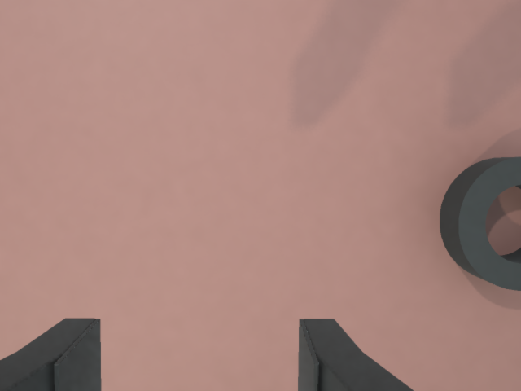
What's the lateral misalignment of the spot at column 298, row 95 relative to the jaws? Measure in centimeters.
right 3.3 cm

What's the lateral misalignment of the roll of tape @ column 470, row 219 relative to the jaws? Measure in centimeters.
right 10.0 cm

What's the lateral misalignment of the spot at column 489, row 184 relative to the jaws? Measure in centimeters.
right 10.8 cm

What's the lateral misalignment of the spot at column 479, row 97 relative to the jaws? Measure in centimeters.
right 11.1 cm

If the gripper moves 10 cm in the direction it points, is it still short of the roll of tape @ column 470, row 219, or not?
no

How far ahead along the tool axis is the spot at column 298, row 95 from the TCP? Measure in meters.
roughly 0.104 m

